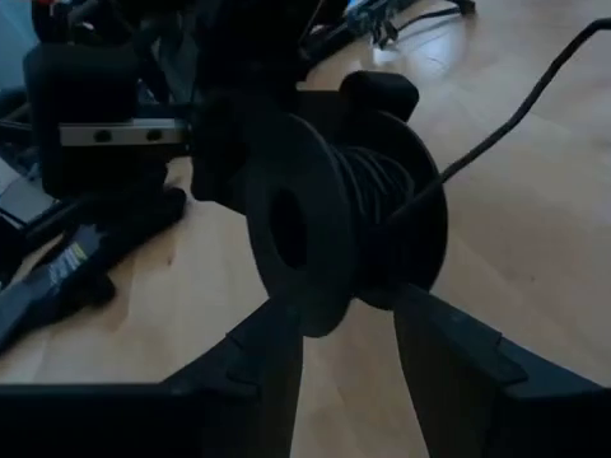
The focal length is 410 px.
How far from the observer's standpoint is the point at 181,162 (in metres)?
0.495

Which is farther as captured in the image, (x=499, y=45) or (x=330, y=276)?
(x=499, y=45)

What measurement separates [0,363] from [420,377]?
0.394m

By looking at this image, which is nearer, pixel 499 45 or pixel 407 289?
pixel 407 289

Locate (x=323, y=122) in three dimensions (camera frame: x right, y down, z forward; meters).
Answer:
(0.008, -0.045, 0.177)

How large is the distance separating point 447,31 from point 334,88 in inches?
4.78

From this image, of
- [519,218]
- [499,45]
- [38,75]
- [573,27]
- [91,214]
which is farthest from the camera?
[91,214]

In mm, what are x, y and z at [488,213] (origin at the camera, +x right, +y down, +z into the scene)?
(91, -8, 204)

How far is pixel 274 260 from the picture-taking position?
5.49 inches

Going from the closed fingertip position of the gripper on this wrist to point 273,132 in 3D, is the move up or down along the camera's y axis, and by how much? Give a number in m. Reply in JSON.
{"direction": "up", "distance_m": 0.051}

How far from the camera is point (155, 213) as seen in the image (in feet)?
1.247

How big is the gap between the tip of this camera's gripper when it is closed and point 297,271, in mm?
26

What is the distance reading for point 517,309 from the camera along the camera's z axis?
0.160m

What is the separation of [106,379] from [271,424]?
23.7 centimetres

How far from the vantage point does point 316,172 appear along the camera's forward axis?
12.0 centimetres

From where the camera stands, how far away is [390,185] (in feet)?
0.412

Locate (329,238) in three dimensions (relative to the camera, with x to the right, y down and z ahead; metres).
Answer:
(0.007, 0.003, 0.117)

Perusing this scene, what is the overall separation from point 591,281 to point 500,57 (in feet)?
0.723

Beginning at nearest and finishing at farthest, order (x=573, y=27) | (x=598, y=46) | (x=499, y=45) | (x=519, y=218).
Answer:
1. (x=519, y=218)
2. (x=598, y=46)
3. (x=573, y=27)
4. (x=499, y=45)

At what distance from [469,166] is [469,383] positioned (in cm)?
19.5

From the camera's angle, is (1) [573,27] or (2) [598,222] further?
(1) [573,27]

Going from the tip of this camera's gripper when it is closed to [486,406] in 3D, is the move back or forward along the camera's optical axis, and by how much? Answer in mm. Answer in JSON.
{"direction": "back", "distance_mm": 48}

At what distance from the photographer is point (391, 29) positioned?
0.425 meters

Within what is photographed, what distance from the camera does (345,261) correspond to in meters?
0.112

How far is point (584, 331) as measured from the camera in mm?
142

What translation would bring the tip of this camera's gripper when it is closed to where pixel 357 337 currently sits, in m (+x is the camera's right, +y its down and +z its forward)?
(0.011, 0.031, 0.080)
